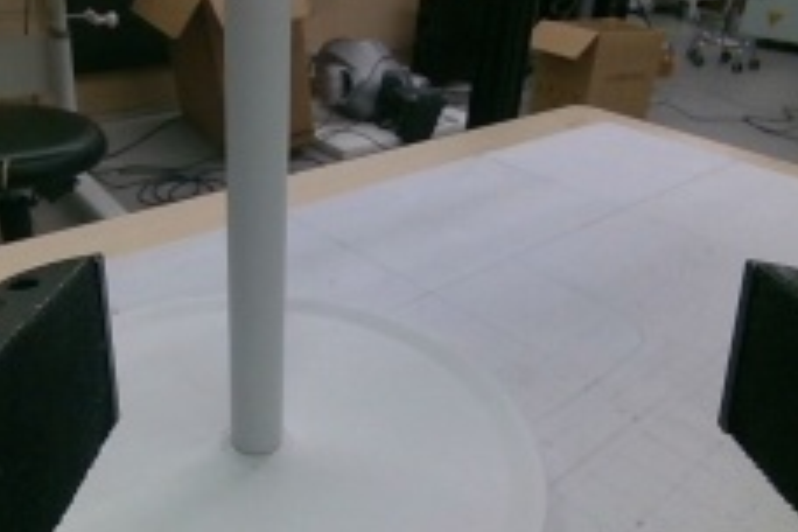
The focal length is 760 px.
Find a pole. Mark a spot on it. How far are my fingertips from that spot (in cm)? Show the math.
Where the fingertips would meet: at (407, 309), depth: about 11.4 cm
Pole: at (257, 138), depth: about 22.1 cm
Ahead = object depth - fingertip depth = 22.1 - 11.4 = 10.7 cm
Right of the fingertips: about -3.5 cm
Down from the fingertips: about -4.3 cm
Total distance = sqrt(ahead^2 + right^2 + down^2) = sqrt(10.7^2 + (-3.5)^2 + (-4.3)^2) = 12.1 cm
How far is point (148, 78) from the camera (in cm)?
274.1
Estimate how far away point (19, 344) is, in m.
0.075
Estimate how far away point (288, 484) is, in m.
0.262
